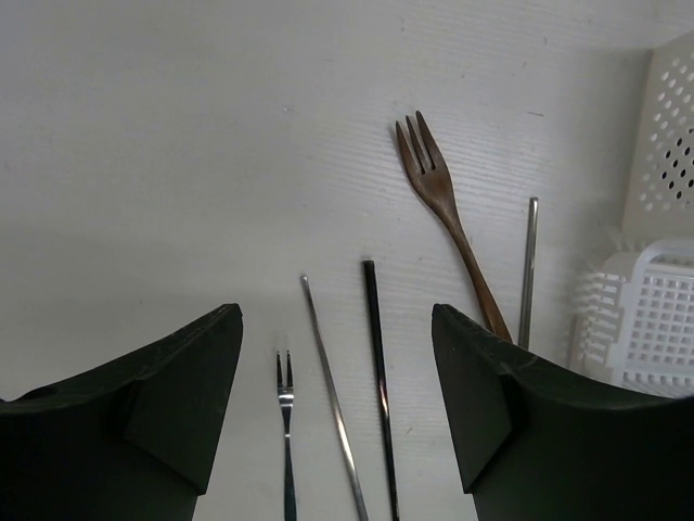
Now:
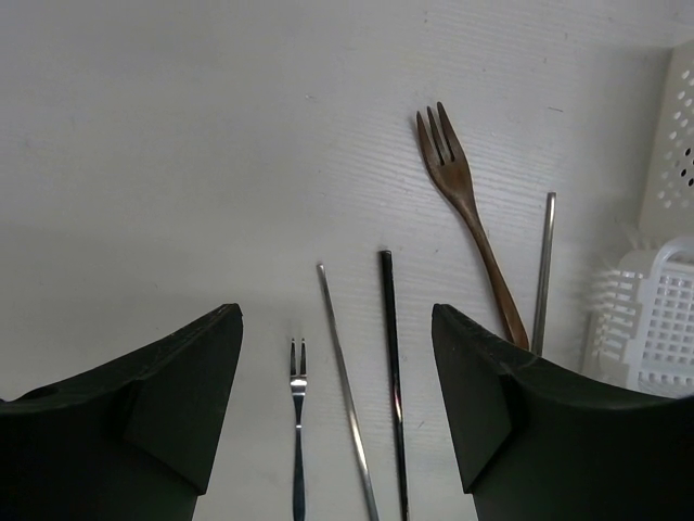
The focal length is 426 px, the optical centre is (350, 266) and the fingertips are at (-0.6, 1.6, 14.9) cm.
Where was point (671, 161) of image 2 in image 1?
[652, 163]
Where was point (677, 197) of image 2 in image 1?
[658, 199]
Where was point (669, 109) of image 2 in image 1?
[650, 111]
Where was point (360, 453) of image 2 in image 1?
[349, 461]
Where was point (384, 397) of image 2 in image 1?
[371, 405]
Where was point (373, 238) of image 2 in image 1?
[356, 247]
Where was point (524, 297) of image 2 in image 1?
[508, 303]
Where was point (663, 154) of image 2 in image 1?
[644, 156]
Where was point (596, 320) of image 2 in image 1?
[581, 323]
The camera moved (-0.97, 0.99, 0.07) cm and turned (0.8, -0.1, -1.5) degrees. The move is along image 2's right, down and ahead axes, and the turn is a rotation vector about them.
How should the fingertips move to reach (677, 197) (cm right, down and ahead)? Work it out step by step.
In image 1: (658, 199)
Lens distortion: small
Corrected for the turn = (658, 199) rotated by (-0.8, 0.1, 1.5) degrees = (660, 213)
Parallax in x = 660 - 677 = -17 px
Pixels from centre = 660 - 350 = 310 px
Depth = (focal length * move right - pixels from centre * move ahead) / parallax = (426 * (-0.97) - 310 * 0.07) / (-17) = (-413.22 - 21.7) / (-17) = -434.92 / (-17) = 25.6 cm
Right of the camera ≈ 20.0 cm
Down from the camera ≈ -4.2 cm
Offset = (right, down, depth) - fingertips = (20.0, -4.2, 25.6) - (-0.6, 1.6, 14.9) = (20.6, -5.8, 10.7) cm
If I closed now, would that point be between the fingertips? no
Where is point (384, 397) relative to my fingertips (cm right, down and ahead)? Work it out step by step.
In image 1: (371, 405)
Lens distortion: small
Corrected for the turn = (371, 405) rotated by (-0.8, 0.1, 1.5) degrees = (368, 412)
Parallax in x = 368 - 384 = -16 px
Pixels from centre = 368 - 350 = 18 px
Depth = (focal length * move right - pixels from centre * move ahead) / parallax = (426 * (-0.97) - 18 * 0.07) / (-16) = (-413.22 - 1.26) / (-16) = -414.48 / (-16) = 25.9 cm
Right of the camera = (x - centre x) * depth / focal length = (384 - 350) * 25.9 / 426 = 2.1 cm
Down from the camera = (y - centre y) * depth / focal length = (397 - 266) * 25.9 / 426 = 8.0 cm
Offset = (right, down, depth) - fingertips = (2.1, 8.0, 25.9) - (-0.6, 1.6, 14.9) = (2.7, 6.4, 11.0) cm
If I closed now, would that point be between the fingertips? no
